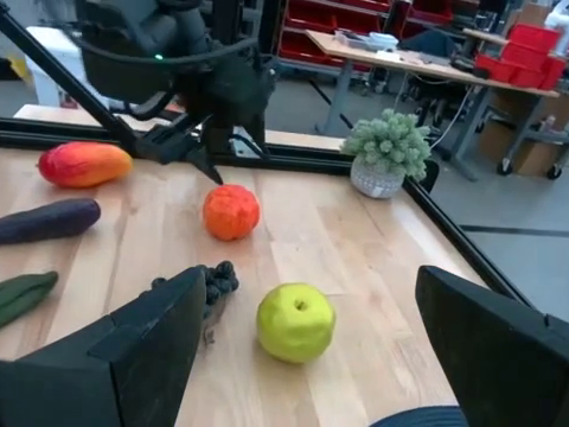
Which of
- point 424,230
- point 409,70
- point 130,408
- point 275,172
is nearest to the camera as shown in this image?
point 130,408

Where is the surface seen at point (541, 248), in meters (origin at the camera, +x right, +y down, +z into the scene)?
(1.521, 0.208, 2.302)

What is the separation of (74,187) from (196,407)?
35.9 centimetres

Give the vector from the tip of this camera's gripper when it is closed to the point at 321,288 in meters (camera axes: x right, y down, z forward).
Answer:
(0.037, 0.071, 0.351)

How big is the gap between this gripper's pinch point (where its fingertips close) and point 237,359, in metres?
0.278

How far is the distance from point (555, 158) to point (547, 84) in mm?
906

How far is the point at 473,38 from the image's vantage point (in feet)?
11.485

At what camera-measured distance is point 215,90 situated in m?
0.369

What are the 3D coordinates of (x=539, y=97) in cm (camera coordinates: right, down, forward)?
(186.4, -84.4, 283.7)

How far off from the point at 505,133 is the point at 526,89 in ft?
2.198

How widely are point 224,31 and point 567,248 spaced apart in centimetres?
260.2

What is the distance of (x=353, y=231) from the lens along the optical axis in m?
0.579

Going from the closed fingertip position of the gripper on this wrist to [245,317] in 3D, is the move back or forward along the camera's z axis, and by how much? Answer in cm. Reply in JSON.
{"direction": "forward", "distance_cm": 29.2}

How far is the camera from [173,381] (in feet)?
0.266

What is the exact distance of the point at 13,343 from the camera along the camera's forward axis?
0.322 m

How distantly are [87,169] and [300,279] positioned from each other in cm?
32.0

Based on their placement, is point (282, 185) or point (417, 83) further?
point (417, 83)

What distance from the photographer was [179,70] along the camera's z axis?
1.071 ft

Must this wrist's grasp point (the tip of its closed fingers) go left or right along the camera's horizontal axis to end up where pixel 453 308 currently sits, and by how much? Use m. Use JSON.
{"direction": "right", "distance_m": 0.031}

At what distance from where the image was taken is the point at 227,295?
42.0cm

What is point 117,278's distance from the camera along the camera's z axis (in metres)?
0.408

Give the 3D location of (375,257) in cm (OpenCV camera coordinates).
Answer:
(12.4, 6.1, 53.3)

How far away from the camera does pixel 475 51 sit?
11.064 feet

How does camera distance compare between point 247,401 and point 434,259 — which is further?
point 434,259

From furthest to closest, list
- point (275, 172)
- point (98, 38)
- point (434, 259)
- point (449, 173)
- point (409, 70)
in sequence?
point (449, 173)
point (409, 70)
point (275, 172)
point (434, 259)
point (98, 38)

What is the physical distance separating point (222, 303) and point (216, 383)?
93 mm
